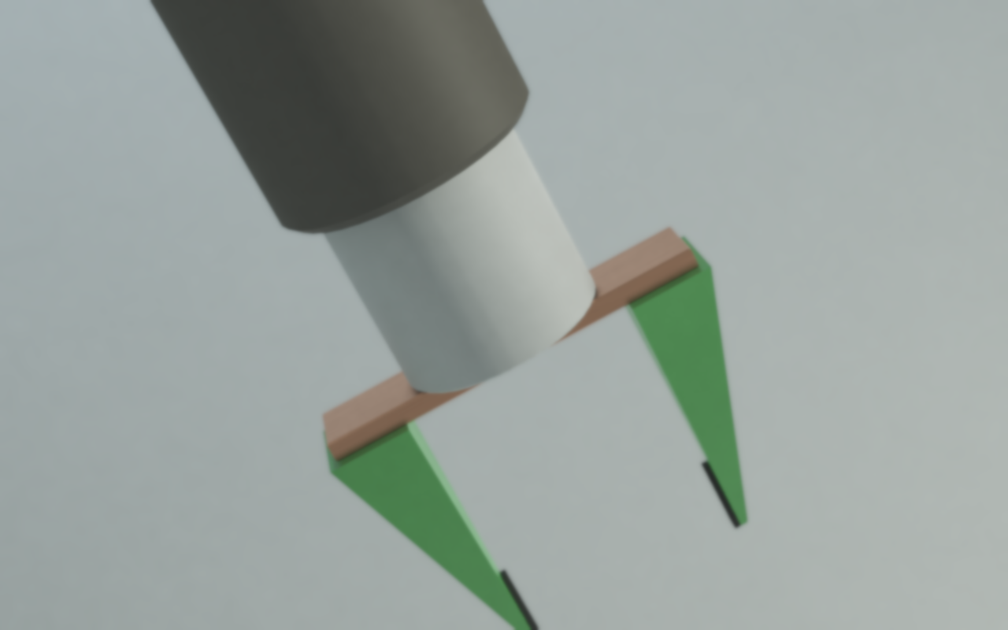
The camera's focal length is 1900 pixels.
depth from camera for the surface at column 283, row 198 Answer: 0.47 m
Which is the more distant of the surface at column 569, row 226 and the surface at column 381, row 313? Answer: the surface at column 569, row 226
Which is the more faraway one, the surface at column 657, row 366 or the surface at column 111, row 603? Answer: the surface at column 111, row 603
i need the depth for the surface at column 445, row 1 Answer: 0.46 m
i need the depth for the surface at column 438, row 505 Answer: 0.52 m
